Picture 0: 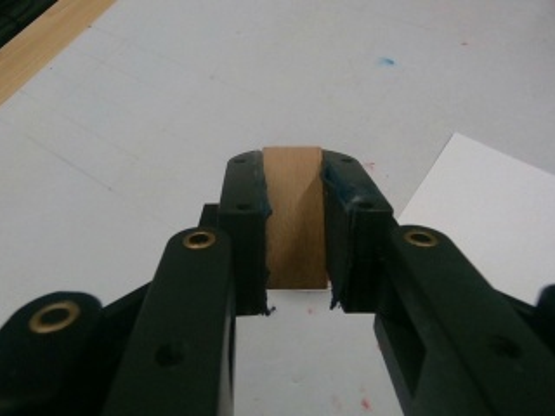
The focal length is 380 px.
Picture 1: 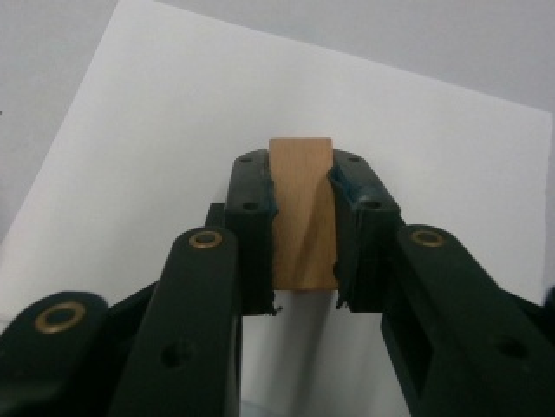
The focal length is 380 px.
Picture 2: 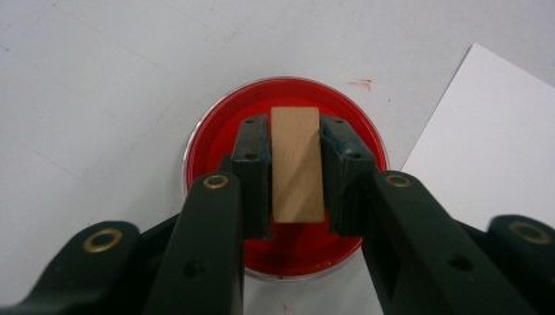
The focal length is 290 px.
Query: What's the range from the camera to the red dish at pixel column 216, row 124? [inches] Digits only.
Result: 4
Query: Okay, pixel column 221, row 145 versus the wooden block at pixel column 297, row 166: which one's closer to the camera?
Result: wooden block at pixel column 297, row 166
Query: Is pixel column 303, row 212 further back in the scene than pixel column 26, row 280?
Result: No
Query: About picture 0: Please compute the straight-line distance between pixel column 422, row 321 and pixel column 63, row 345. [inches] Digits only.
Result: 2
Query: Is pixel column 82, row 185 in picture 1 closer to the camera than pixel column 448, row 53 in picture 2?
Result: Yes
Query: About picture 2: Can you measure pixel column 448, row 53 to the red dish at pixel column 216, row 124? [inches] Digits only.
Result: 5
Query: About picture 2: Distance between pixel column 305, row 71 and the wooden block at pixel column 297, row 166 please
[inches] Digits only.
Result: 3
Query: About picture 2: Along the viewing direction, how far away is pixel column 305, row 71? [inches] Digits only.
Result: 5
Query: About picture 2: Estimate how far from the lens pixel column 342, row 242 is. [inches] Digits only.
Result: 4
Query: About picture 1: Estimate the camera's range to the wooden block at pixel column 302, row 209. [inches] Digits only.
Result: 4
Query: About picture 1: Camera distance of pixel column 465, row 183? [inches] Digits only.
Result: 4
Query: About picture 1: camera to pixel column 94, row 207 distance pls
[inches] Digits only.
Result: 4
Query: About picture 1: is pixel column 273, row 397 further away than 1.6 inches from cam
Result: Yes
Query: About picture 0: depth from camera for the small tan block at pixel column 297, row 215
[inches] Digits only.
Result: 4
